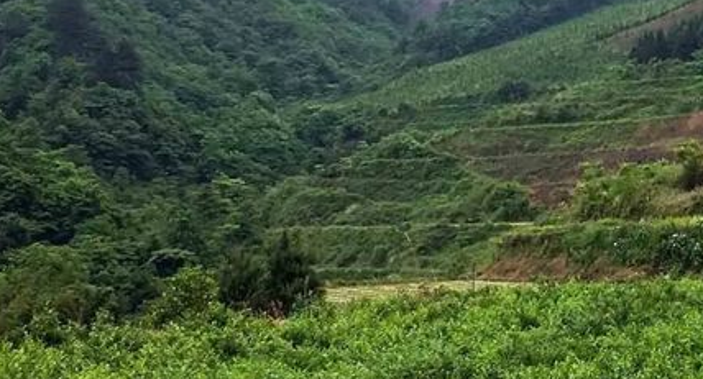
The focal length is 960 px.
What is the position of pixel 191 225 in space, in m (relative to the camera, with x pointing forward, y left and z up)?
(60.25, 10.18, -2.29)

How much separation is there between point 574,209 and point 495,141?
835 inches

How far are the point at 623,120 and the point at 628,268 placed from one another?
1090 inches

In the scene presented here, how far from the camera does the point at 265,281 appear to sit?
3344cm

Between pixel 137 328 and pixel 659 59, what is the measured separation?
189ft

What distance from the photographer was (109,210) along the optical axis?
205 feet

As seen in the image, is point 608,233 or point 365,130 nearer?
point 608,233

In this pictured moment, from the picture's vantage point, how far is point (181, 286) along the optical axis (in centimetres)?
3135

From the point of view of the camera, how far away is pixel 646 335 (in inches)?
705

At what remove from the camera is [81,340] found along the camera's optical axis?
75.8 feet

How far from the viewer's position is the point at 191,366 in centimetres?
1802

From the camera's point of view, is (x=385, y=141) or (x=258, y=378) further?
(x=385, y=141)

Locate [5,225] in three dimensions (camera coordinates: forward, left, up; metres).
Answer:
(55.14, 20.31, -2.11)

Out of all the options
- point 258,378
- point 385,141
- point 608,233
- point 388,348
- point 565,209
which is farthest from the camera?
point 385,141

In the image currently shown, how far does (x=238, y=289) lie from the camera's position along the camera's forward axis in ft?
111

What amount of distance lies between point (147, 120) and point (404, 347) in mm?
61155

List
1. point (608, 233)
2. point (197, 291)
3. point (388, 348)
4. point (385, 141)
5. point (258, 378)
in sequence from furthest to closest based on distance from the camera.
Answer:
point (385, 141) → point (608, 233) → point (197, 291) → point (388, 348) → point (258, 378)

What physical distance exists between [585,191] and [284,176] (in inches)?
1485

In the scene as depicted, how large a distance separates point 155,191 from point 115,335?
49502 mm

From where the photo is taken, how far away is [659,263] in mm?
33575

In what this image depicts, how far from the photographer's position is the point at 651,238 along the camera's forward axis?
3448 centimetres

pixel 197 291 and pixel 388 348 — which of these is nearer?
pixel 388 348

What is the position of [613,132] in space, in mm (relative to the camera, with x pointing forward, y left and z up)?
(59673, -16017, 3499)
